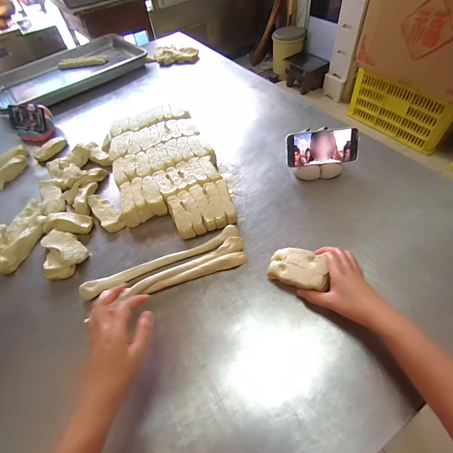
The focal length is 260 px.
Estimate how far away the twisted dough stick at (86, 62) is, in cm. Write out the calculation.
Opposite edges: (57, 65), (107, 59)
Actual size across the view ≈ 21.4 cm
Size in the image = √((107 - 57)² + (65 - 59)²) = 50 px
Depth = focal length × actual size / size in the image = 260 × 21.4 / 50 = 111.3 cm
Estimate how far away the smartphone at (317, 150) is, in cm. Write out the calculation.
Opposite edges: (285, 150), (357, 143)
Actual size across the view ≈ 15.9 cm
Size in the image = √((357 - 285)² + (150 - 143)²) = 72 px
Depth = focal length × actual size / size in the image = 260 × 15.9 / 72 = 57.4 cm
